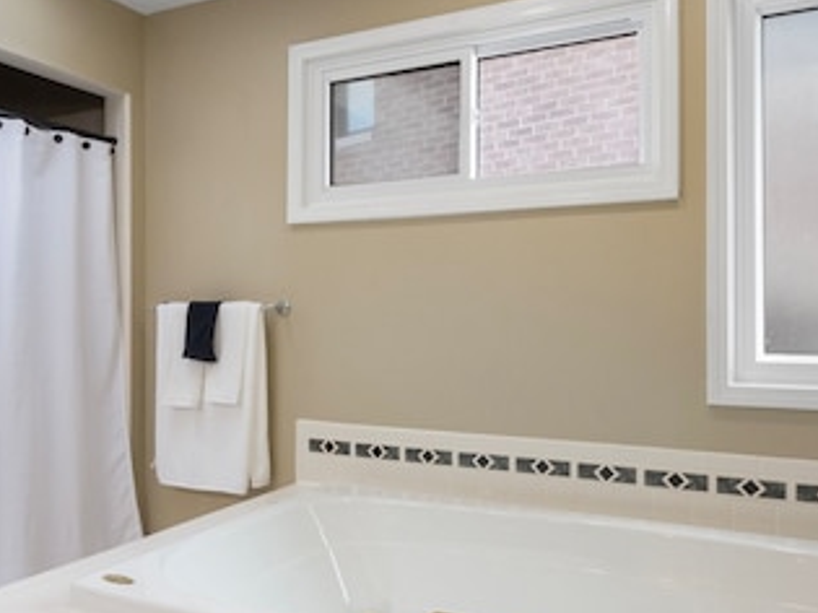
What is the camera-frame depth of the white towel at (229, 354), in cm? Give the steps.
Edge pixels: (232, 301), (222, 406)
True span across the line of sight ≈ 38.6 cm
Apparent span = √((232 - 222)² + (406 - 301)²) = 105 px
Focal length ≈ 730 px
Depth = focal length · true span / apparent span = 730 · 38.6 / 105 = 268.4 cm
